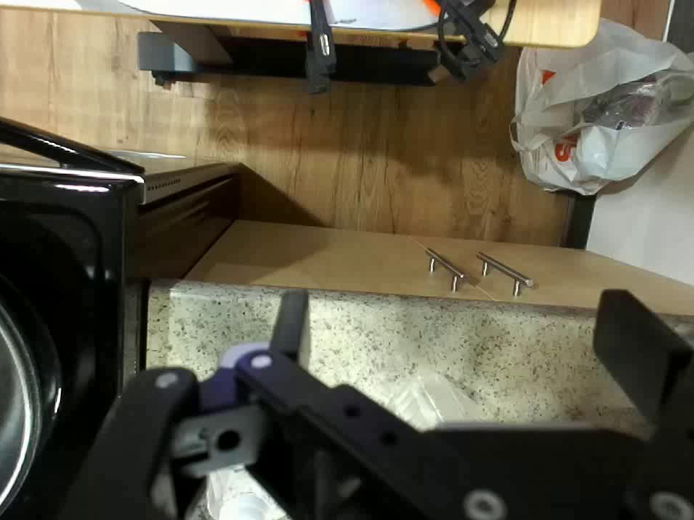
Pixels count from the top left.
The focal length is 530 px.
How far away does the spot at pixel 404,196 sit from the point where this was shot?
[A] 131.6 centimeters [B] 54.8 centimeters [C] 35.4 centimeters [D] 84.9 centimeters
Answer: [A]
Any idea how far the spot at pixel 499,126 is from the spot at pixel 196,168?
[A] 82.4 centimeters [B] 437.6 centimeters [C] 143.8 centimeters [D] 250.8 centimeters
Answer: [A]
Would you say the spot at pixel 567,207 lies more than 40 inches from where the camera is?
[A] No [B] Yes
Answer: [B]
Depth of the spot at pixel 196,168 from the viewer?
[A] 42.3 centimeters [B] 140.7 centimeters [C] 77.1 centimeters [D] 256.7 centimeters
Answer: [C]
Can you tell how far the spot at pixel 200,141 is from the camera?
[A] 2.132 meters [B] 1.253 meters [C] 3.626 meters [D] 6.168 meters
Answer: [B]
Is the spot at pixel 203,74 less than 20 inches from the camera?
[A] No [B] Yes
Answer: [A]
